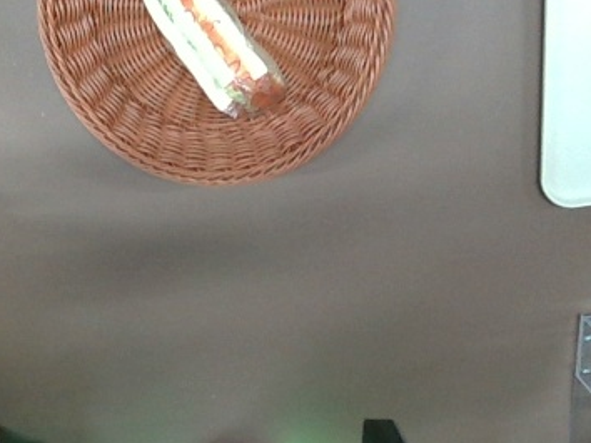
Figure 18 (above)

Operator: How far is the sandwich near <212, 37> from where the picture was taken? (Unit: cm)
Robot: 49.7 centimetres
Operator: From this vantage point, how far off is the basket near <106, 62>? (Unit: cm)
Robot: 57.6 centimetres
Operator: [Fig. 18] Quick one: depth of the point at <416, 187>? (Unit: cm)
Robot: 65.4 centimetres
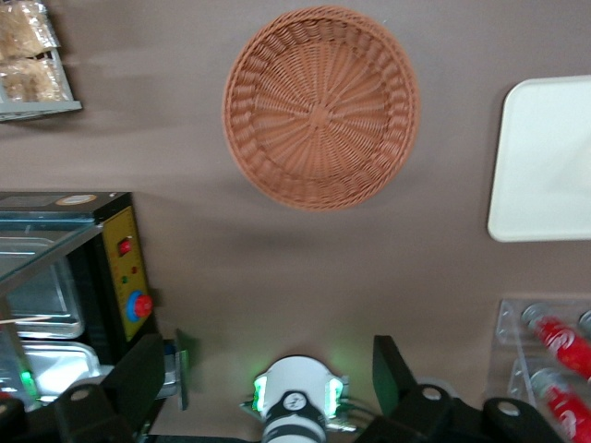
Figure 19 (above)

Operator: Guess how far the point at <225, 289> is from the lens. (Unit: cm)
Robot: 71.8 centimetres
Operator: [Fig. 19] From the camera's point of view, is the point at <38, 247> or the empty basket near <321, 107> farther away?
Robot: The empty basket near <321, 107>
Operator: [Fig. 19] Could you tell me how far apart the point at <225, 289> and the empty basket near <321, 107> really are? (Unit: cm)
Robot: 39.3 centimetres
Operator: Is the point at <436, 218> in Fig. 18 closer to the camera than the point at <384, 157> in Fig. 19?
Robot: No
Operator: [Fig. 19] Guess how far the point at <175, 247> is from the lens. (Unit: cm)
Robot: 69.1 centimetres
